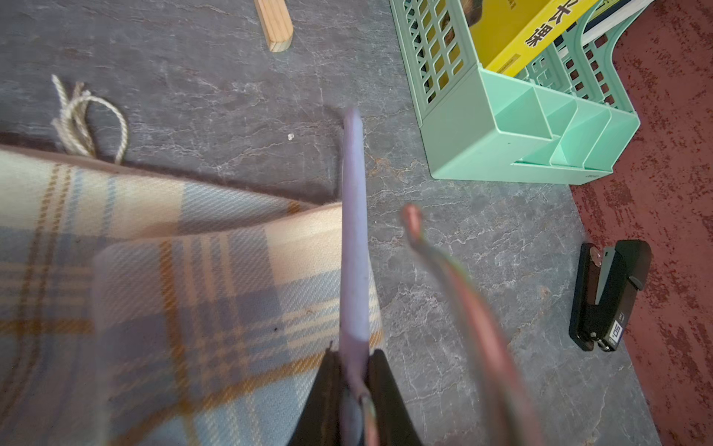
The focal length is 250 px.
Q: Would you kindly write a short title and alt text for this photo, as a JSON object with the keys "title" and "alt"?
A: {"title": "Gripper Over a Grey Tabletop", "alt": "A wrist-camera view of a grey surface with a plaid cloth, a mint green plastic basket holding books, a black stapler and a small piece of wood."}
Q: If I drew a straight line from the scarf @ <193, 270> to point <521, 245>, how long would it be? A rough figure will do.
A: roughly 0.36 m
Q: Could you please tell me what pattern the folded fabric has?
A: The fabric has a plaid pattern of crossing stripes in cream, grey-blue and golden brown.
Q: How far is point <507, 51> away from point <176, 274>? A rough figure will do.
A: roughly 0.31 m
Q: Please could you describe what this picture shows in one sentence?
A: A gripper's-eye view looks down on a grey stone-look surface with a folded plaid cloth, a mint green basket of books, a black stapler and a wooden piece, while a blurry lilac rod-like object and a reddish one extend into the foreground.
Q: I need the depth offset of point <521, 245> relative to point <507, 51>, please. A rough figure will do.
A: roughly 0.09 m
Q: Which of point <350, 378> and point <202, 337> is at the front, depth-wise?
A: point <350, 378>
